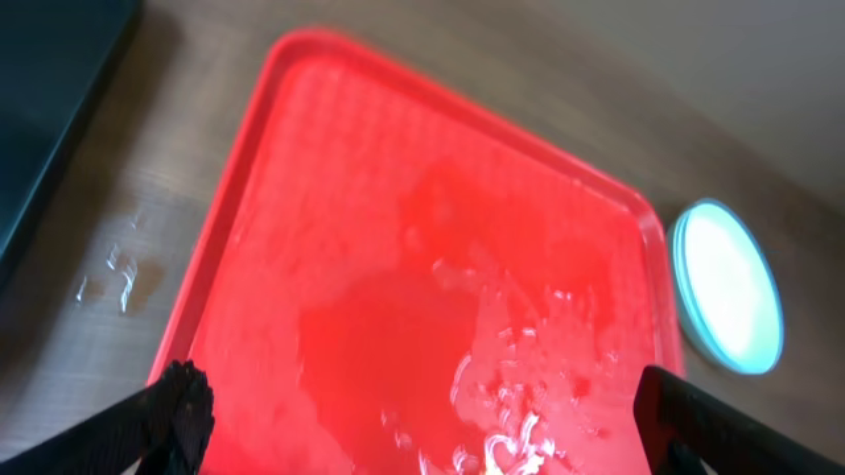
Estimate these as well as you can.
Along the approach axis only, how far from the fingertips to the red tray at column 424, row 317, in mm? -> Around 162 millimetres forward.
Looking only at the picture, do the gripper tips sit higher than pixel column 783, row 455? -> Yes.
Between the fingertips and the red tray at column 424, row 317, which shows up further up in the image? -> The red tray at column 424, row 317 is further up in the image.
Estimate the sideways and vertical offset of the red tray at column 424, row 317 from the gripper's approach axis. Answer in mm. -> The gripper should go 1 millimetre right and 100 millimetres down.
